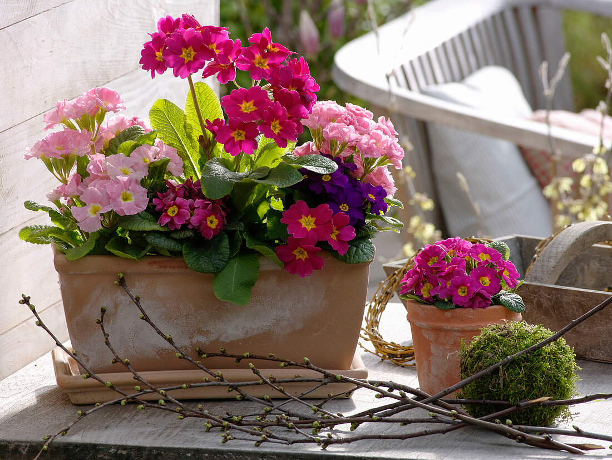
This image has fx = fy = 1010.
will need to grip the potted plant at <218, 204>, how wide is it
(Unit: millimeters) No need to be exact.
366
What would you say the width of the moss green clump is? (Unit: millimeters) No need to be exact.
114
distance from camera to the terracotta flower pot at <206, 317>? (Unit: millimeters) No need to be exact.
1014
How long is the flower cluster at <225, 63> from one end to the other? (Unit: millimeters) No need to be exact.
160
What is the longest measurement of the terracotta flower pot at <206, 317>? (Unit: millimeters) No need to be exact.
298
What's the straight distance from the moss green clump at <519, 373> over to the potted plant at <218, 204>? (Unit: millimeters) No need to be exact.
330
